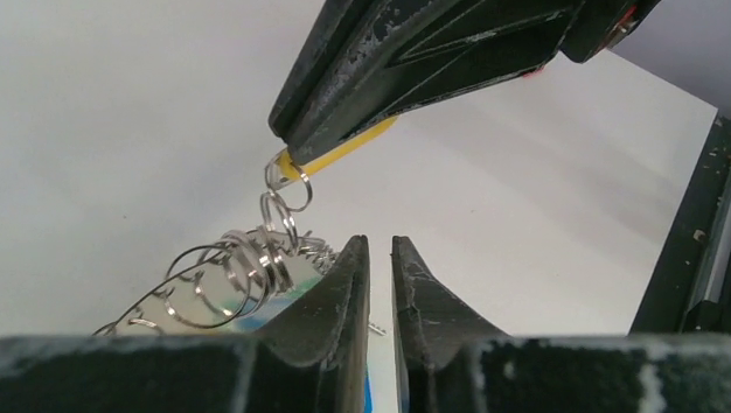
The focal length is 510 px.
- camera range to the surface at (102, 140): 371 millimeters.
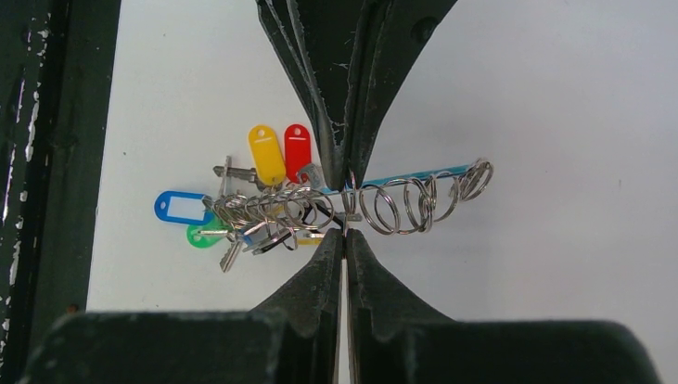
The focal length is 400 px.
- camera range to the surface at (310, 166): 324 millimeters.
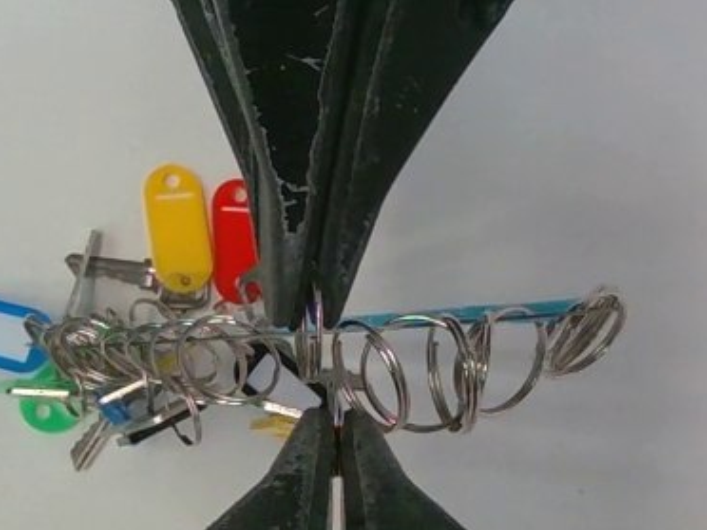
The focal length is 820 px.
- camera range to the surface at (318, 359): 153 millimeters.
